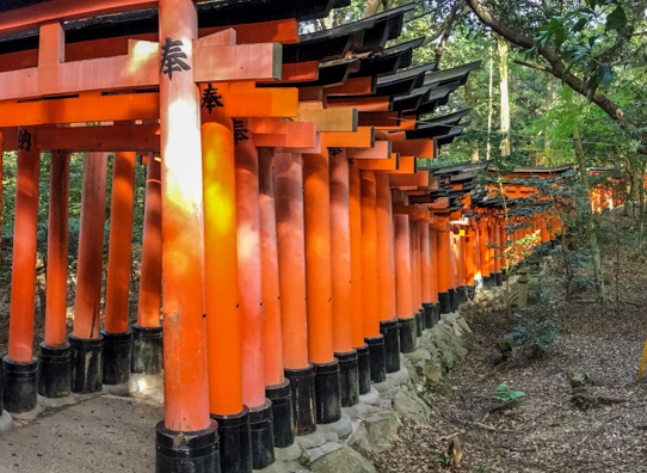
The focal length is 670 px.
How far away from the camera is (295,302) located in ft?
23.0

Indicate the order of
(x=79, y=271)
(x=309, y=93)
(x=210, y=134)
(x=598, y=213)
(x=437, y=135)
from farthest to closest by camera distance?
(x=598, y=213) → (x=437, y=135) → (x=79, y=271) → (x=309, y=93) → (x=210, y=134)

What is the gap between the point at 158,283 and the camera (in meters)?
8.45

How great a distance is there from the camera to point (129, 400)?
24.6ft

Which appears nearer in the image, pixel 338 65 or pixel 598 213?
pixel 338 65

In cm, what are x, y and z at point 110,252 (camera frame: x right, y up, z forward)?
(-256, -19, 807)

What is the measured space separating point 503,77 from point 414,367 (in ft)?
52.6

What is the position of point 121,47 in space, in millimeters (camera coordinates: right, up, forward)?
(-1830, 1711, 6076)

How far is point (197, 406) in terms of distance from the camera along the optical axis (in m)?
4.75

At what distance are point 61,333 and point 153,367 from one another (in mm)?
1204

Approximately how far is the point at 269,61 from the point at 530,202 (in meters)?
11.4

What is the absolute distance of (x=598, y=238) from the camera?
18.3 metres

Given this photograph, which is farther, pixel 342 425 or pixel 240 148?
pixel 342 425

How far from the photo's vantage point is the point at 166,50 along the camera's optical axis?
480 centimetres

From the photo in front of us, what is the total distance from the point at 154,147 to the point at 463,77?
14.0ft

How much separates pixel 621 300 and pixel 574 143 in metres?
4.35

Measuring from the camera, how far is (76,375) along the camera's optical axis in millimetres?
7676

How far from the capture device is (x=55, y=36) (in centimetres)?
549

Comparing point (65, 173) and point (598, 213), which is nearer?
point (65, 173)

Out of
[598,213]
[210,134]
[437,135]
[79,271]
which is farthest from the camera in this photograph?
[598,213]

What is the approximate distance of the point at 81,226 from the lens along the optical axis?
25.9 ft

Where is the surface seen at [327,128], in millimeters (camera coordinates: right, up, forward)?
(40, 1021, 6339)

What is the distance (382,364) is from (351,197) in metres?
2.47
